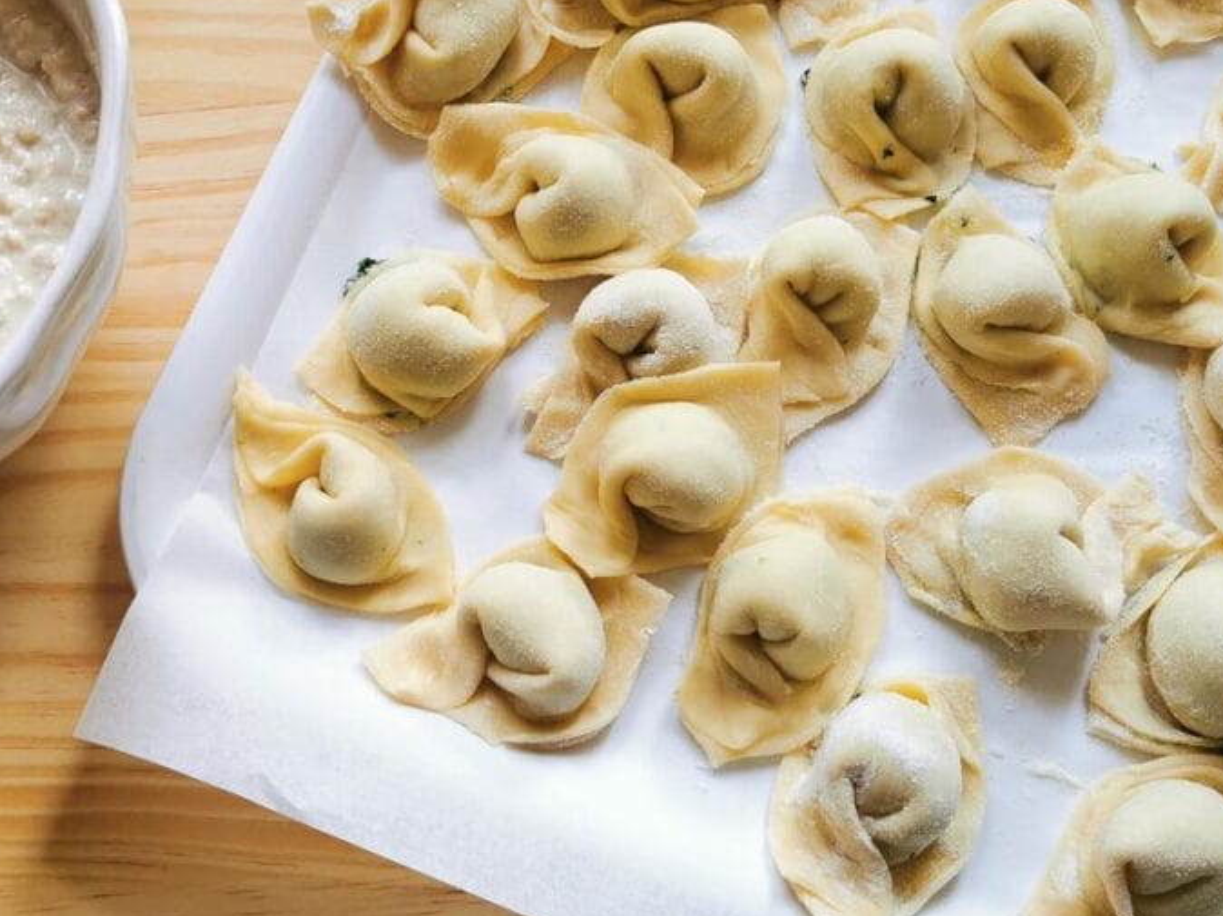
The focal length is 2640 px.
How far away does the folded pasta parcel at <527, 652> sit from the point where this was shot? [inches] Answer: I'd estimate 19.0 in.
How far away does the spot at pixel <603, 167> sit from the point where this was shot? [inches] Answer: I'd estimate 20.3 in.
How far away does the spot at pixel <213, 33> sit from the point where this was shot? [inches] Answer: I'd estimate 21.3 in.
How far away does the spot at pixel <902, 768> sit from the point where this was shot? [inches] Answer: I'd estimate 18.6 in.
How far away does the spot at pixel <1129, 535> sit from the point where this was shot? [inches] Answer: I'd estimate 19.9 in.
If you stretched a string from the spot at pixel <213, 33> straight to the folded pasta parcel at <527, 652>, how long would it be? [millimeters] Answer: About 148 mm, straight-line.
